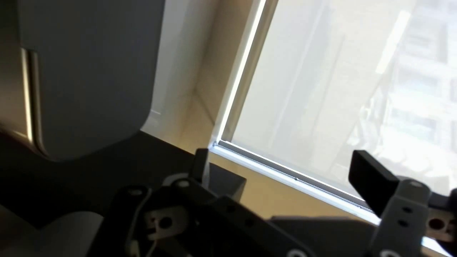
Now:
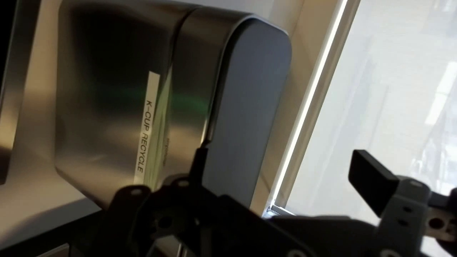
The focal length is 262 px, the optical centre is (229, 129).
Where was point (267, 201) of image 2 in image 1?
[212, 135]
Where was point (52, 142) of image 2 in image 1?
out of view
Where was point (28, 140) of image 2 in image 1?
out of view
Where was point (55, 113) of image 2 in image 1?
out of view
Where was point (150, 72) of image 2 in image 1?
out of view
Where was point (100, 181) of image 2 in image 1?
out of view
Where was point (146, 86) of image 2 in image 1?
out of view
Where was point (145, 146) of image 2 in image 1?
out of view
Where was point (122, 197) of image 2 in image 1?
on the gripper
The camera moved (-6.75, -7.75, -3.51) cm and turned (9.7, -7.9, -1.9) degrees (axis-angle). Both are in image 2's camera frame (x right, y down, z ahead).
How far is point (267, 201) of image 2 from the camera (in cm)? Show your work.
Match in image 1: (212, 135)
Lens distortion: small
With the camera's turn undone = (212, 135) rotated by (-9.7, 7.9, 1.9) degrees = (247, 180)
Parallax in y = 180 - 201 = -21 px
Pixels from centre = 180 - 129 = 51 px
Depth = (focal length × move down - pixels from centre × move ahead) / parallax = (262 × (-7.75) - 51 × (-3.51)) / (-21) = (-2030.5 - (-179.01)) / (-21) = -1851.49 / (-21) = 88.2 cm
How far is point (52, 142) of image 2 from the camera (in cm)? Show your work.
Match in image 1: out of view, so can't triangulate
Depth by eye ≈ 31.6 cm
